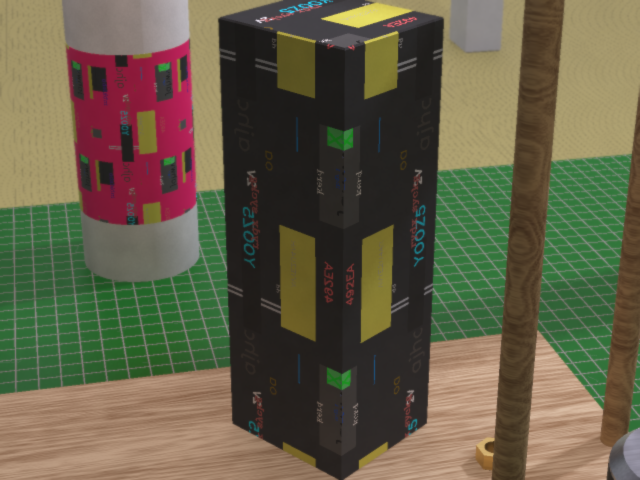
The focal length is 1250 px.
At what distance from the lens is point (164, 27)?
2.440 ft

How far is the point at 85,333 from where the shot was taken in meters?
0.74

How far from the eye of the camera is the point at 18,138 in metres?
2.92

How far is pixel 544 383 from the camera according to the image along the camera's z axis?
0.69 m

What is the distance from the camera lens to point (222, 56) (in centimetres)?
56.5

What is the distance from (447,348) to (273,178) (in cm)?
20.2

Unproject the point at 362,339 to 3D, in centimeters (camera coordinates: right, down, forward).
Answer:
(2.0, 4.6, 58.3)

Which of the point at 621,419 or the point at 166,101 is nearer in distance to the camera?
the point at 621,419

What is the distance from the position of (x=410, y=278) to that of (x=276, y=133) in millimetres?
100

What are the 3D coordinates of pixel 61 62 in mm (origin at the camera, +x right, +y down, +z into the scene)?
(-715, -491, 3463)

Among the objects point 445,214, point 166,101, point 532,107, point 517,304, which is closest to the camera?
point 532,107

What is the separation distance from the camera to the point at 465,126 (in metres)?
2.99

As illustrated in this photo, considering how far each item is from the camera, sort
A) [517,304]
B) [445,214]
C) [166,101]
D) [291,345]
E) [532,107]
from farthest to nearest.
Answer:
[445,214], [166,101], [291,345], [517,304], [532,107]

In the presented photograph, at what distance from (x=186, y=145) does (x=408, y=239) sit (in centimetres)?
24.3

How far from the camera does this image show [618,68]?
3.41 metres

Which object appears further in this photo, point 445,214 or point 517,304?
point 445,214

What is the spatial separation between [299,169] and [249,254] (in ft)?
0.20

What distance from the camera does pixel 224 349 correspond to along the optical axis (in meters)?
0.72

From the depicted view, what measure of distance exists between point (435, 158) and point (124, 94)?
24.2cm

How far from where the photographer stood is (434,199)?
595mm

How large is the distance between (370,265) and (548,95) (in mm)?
158

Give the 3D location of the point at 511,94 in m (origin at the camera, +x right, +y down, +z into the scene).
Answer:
(0.491, -0.373, 3.208)

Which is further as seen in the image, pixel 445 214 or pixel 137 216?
pixel 445 214
